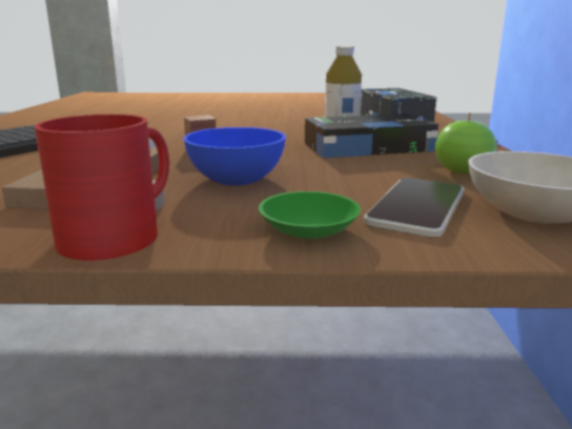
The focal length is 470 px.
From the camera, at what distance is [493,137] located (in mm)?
546

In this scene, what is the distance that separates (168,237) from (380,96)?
511mm

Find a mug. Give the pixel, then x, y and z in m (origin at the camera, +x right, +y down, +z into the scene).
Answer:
[101, 183], at (-0.132, -0.023, 0.338)

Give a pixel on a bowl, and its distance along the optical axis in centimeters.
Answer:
[235,159], 48.8 centimeters

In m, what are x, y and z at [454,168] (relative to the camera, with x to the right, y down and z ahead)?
(0.200, -0.055, 0.558)

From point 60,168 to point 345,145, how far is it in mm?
400

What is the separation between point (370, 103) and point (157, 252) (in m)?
0.565

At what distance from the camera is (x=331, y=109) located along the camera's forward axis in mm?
773

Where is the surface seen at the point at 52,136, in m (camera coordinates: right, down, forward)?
(-0.162, -0.055, 0.325)

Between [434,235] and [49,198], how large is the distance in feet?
0.996

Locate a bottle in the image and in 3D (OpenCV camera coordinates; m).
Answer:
(343, 84), at (0.092, -0.209, 0.751)

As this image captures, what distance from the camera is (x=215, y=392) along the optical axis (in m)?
1.113

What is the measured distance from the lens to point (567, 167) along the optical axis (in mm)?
476

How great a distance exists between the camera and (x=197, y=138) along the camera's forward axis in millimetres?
560

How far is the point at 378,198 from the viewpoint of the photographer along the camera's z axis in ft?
1.610

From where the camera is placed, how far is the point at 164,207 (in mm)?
464

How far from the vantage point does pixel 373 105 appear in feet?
2.662
